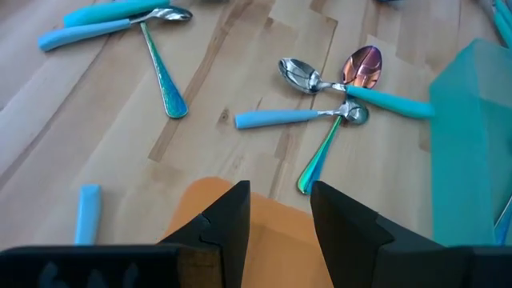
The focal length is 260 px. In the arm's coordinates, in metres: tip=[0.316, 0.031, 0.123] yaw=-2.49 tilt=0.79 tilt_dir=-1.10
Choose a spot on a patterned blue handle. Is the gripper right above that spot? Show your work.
Patterned blue handle: at (90, 206)
Going straight down, the gripper lands at: (243, 228)
Error right in the picture ~ -0.124 m
Error up in the picture ~ 0.011 m
Picture right, in the arm's axes = (cos(yaw), sin(yaw)) = (cos(-2.49), sin(-2.49)) = (-0.795, -0.606)
Picture up, in the arm's axes = (-sin(yaw), cos(yaw)) = (0.606, -0.795)
Move = error right * picture right + error up * picture up = -0.124 * (-0.795, -0.606) + 0.011 * (0.606, -0.795) = (0.105, 0.066) m
Goal = tip + move = (0.316, 0.031) + (0.105, 0.066) = (0.421, 0.097) m
Length of the move = sqrt(0.105**2 + 0.066**2) = 0.124 m
Lined up (within 0.02 m)? 0.124 >= 0.02, so no
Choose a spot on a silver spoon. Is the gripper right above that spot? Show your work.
Silver spoon: at (301, 75)
Going straight down, the gripper lands at: (243, 228)
Error right in the picture ~ 0.056 m
Error up in the picture ~ 0.156 m
Picture right, in the arm's axes = (cos(yaw), sin(yaw)) = (cos(-2.49), sin(-2.49)) = (-0.795, -0.606)
Picture up, in the arm's axes = (-sin(yaw), cos(yaw)) = (0.606, -0.795)
Move = error right * picture right + error up * picture up = 0.056 * (-0.795, -0.606) + 0.156 * (0.606, -0.795) = (0.050, -0.158) m
Goal = tip + move = (0.316, 0.031) + (0.050, -0.158) = (0.366, -0.127) m
Length of the move = sqrt(0.050**2 + (-0.158)**2) = 0.166 m
Lined up (within 0.02 m)? 0.166 >= 0.02, so no
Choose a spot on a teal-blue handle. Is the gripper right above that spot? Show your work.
Teal-blue handle: at (414, 109)
Going straight down, the gripper lands at: (243, 228)
Error right in the picture ~ 0.194 m
Error up in the picture ~ 0.135 m
Picture right, in the arm's axes = (cos(yaw), sin(yaw)) = (cos(-2.49), sin(-2.49)) = (-0.795, -0.606)
Picture up, in the arm's axes = (-sin(yaw), cos(yaw)) = (0.606, -0.795)
Move = error right * picture right + error up * picture up = 0.194 * (-0.795, -0.606) + 0.135 * (0.606, -0.795) = (-0.072, -0.225) m
Goal = tip + move = (0.316, 0.031) + (-0.072, -0.225) = (0.244, -0.194) m
Length of the move = sqrt((-0.072)**2 + (-0.225)**2) = 0.236 m
Lined up (within 0.02 m)? 0.236 >= 0.02, so no
